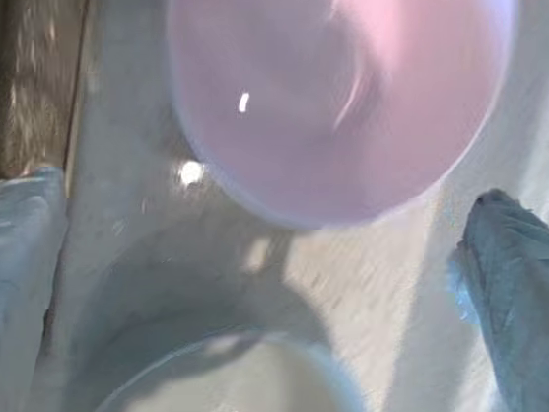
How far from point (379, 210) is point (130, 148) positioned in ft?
0.308

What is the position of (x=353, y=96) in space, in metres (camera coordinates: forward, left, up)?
(0.262, -0.030, 0.044)

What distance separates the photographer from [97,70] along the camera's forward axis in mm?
228

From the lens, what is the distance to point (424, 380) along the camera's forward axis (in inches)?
11.81

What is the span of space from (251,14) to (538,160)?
0.489 feet

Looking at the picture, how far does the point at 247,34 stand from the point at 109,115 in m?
0.061

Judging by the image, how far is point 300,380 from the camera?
0.273 metres

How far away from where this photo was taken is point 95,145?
22.9 centimetres

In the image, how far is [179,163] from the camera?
24.4 centimetres

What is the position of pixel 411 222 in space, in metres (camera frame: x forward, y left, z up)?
(0.295, -0.061, -0.008)

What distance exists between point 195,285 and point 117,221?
0.136ft

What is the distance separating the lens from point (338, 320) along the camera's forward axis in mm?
283

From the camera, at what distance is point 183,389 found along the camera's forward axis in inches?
10.05

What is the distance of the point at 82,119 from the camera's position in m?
0.227
